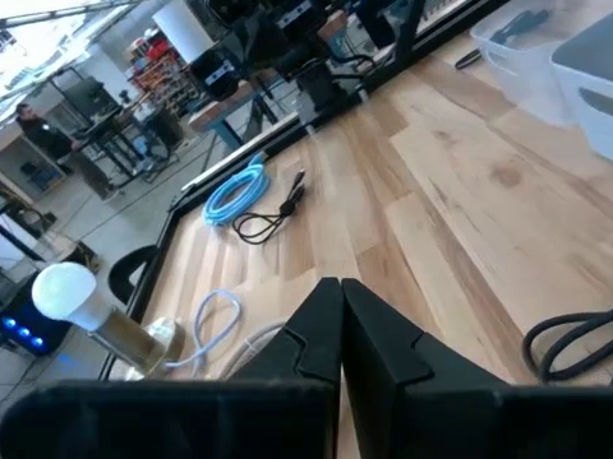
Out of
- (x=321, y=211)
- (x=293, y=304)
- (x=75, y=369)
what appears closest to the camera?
(x=293, y=304)

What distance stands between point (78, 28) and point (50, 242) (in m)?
2.587

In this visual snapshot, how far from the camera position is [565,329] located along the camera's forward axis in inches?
9.34

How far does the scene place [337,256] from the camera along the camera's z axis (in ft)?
1.390

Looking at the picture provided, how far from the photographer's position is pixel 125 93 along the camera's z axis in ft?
17.657

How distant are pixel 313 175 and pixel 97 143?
17.998ft

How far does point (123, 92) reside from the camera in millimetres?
5363

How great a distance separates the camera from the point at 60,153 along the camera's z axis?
492.4 cm

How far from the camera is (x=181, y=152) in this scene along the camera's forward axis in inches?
235.86

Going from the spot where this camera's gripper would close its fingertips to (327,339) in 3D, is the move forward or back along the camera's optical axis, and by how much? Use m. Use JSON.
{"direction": "back", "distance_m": 0.037}

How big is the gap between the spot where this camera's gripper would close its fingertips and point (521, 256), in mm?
232

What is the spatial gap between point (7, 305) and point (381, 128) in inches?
136.26

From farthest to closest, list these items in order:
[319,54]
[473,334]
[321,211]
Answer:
[319,54], [321,211], [473,334]

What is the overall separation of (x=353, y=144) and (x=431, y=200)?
0.762 feet

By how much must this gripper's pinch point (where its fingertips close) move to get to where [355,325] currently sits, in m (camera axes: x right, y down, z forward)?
(0.000, 0.000, -0.025)

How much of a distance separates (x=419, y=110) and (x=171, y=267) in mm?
442

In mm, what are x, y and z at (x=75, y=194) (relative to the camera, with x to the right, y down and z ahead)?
(-2887, -440, 5147)

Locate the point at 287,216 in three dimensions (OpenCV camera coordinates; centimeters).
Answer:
(-2.4, -1.8, 54.8)

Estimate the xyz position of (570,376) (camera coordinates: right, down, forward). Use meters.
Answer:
(0.140, 0.078, 0.217)

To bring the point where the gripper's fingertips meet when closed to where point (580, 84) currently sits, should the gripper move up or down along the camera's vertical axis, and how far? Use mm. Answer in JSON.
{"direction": "up", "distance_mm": 116}

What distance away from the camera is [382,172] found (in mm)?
496

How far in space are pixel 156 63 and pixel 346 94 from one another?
5.708 m

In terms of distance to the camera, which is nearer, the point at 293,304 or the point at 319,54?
the point at 293,304

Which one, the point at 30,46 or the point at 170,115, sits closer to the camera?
the point at 30,46

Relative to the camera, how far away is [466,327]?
0.277m

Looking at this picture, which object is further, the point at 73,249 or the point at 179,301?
the point at 73,249

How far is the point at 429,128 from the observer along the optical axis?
506 millimetres
